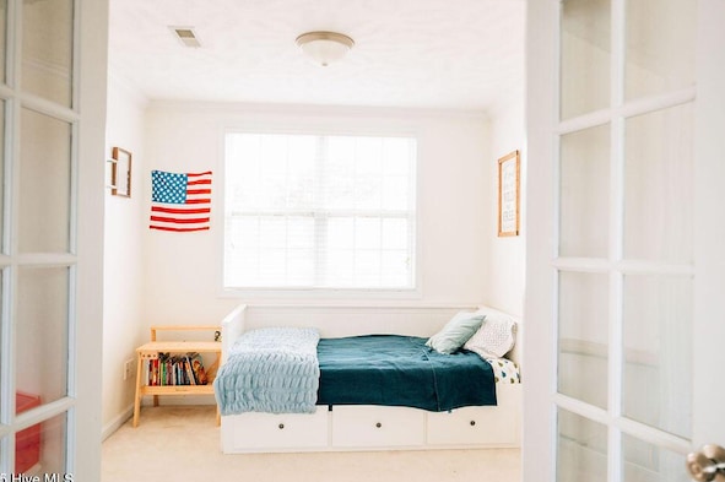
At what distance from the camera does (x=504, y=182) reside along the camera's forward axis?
405 centimetres

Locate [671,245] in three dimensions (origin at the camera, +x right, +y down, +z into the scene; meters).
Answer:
(0.61, 0.01, 1.03)

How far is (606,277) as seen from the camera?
1153mm

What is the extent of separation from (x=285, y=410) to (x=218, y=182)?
201 centimetres

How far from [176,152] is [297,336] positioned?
181 cm

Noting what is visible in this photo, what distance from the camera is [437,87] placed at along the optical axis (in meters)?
3.74

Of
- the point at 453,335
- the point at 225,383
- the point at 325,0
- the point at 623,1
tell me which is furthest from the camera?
the point at 453,335

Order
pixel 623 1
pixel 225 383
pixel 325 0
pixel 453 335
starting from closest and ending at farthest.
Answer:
pixel 623 1, pixel 325 0, pixel 225 383, pixel 453 335

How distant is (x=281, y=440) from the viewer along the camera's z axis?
10.4 feet

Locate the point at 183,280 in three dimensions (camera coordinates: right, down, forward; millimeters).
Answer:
(-1463, 321, 4193)

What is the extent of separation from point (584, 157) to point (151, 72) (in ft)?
10.2

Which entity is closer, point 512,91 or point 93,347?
point 93,347

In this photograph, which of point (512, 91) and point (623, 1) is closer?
point (623, 1)

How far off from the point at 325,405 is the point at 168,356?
142cm

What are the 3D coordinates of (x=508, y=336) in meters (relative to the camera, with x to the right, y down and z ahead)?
(0.99, 0.65, 3.52)

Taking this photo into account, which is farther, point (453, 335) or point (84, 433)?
point (453, 335)

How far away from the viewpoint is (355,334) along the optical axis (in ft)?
14.1

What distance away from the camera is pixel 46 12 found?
3.70 feet

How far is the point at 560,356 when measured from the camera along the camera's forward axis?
127 centimetres

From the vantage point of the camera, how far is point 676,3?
1041mm

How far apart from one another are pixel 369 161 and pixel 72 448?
351 cm

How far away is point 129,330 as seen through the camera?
152 inches

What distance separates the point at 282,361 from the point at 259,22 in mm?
1906
